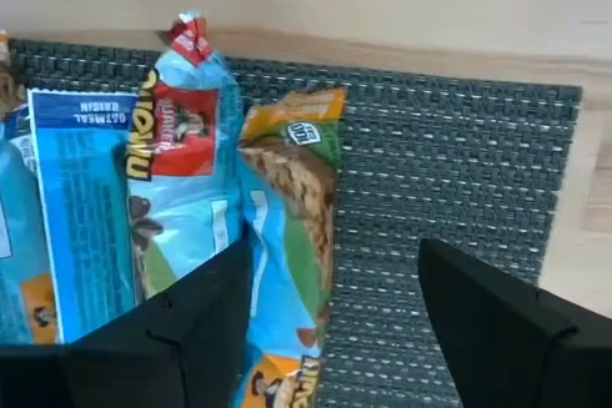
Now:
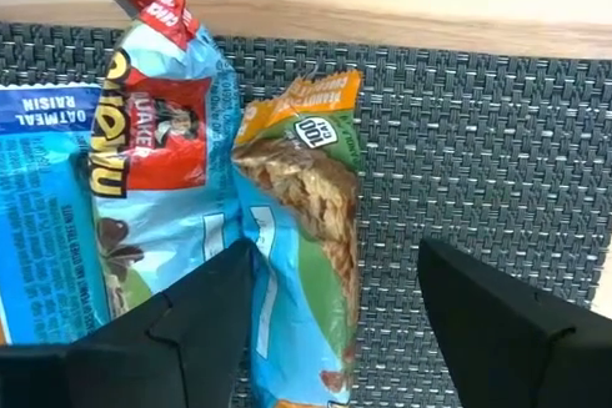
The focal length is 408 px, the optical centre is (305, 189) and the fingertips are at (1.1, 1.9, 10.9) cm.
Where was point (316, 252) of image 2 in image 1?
[298, 227]
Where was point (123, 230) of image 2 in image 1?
[146, 206]
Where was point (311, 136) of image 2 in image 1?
[299, 136]
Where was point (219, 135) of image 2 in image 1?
[225, 135]
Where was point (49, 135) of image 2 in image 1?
[97, 130]
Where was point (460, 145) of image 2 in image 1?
[419, 150]
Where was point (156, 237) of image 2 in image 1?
[173, 214]
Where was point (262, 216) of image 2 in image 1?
[259, 199]
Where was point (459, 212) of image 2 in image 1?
[418, 206]
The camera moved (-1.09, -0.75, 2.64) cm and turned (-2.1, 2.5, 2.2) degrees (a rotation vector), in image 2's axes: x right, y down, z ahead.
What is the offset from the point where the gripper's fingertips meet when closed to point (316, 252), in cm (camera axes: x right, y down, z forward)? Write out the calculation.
Same point in image 1: (298, 227)
Lens distortion: small
Without the rotation = (298, 227) rotated by (2.1, -2.5, -2.2) degrees = (281, 213)
Parallax in y = 213 - 252 = -39 px
Pixels from centre = 213 - 189 = 24 px
Depth = (focal length * move down - pixels from centre * move ahead) / parallax = (408 * (-0.75) - 24 * 2.64) / (-39) = (-306 - 63.36) / (-39) = -369.36 / (-39) = 9.5 cm
Right of the camera = (x - centre x) * depth / focal length = (316 - 305) * 9.5 / 408 = 0.3 cm
Down from the camera = (y - centre y) * depth / focal length = (252 - 189) * 9.5 / 408 = 1.5 cm
From the fingertips = (right, down, depth) - fingertips = (0.3, 1.5, 9.5) - (1.1, 1.9, 10.9) = (-0.8, -0.4, -1.4) cm
Between the fingers? yes
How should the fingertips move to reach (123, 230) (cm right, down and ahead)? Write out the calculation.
Same point in image 1: (146, 206)
Lens distortion: small
Without the rotation = (146, 206) rotated by (2.1, -2.5, -2.2) degrees = (126, 198)
Parallax in y = 198 - 230 = -32 px
Pixels from centre = 198 - 189 = 9 px
Depth = (focal length * move down - pixels from centre * move ahead) / parallax = (408 * (-0.75) - 9 * 2.64) / (-32) = (-306 - 23.76) / (-32) = -329.76 / (-32) = 10.3 cm
Right of the camera = (x - centre x) * depth / focal length = (123 - 305) * 10.3 / 408 = -4.6 cm
Down from the camera = (y - centre y) * depth / focal length = (230 - 189) * 10.3 / 408 = 1.0 cm
From the fingertips = (right, down, depth) - fingertips = (-4.6, 1.0, 10.3) - (1.1, 1.9, 10.9) = (-5.7, -0.9, -0.6) cm
Between the fingers? no
